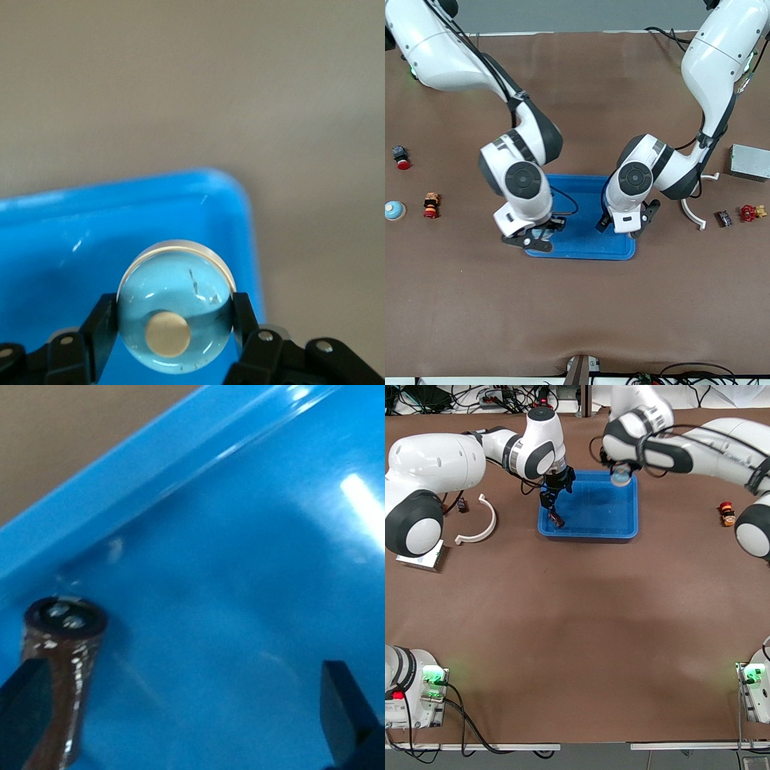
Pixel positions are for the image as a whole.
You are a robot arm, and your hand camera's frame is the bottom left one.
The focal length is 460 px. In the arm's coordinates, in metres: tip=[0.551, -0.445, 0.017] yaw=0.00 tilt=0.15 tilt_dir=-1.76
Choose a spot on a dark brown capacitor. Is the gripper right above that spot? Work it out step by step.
Dark brown capacitor: pixel (64, 678)
Where the gripper would land: (190, 654)
Offset right in the image ≈ -0.043 m
Offset up in the image ≈ 0.006 m (measured in the arm's xy plane; from this camera angle, the point appears below the landing spot)
Image right, in the arm's axes = (cos(yaw), sin(yaw)) = (cos(0.00), sin(0.00)) = (1.000, 0.000)
Image up, in the arm's axes = (-sin(yaw), cos(yaw)) = (0.000, 1.000)
Move = offset right * image right + offset up * image up = -0.043 * (1.000, 0.000) + 0.006 * (0.000, 1.000) = (-0.043, 0.006) m
Target = tip + move = (0.551, -0.445) + (-0.043, 0.006) = (0.508, -0.439) m
Length of the move = sqrt((-0.043)^2 + 0.006^2) = 0.043 m
Lined up (within 0.02 m)? 0.043 >= 0.02, so no
